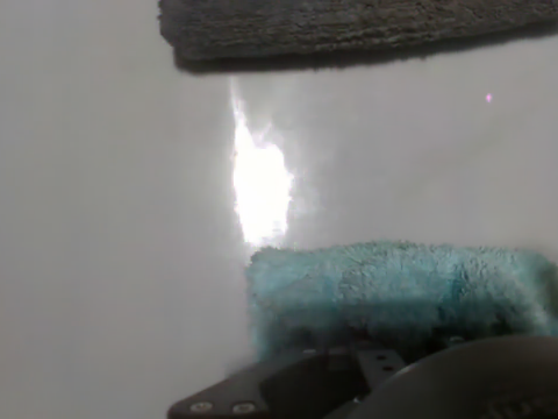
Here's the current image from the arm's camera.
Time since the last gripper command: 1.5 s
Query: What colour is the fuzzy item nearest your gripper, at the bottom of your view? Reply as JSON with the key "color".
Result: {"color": "teal"}
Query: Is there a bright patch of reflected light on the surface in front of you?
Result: Yes, a bright white patch of light is reflected on it.
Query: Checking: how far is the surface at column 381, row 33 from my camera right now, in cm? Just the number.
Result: 22
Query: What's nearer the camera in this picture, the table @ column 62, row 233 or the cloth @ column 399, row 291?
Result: cloth
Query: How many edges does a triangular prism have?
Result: A triangular prism has nine edges.
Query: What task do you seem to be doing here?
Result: Handling cloths or towels
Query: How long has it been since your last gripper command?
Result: 1.5 seconds
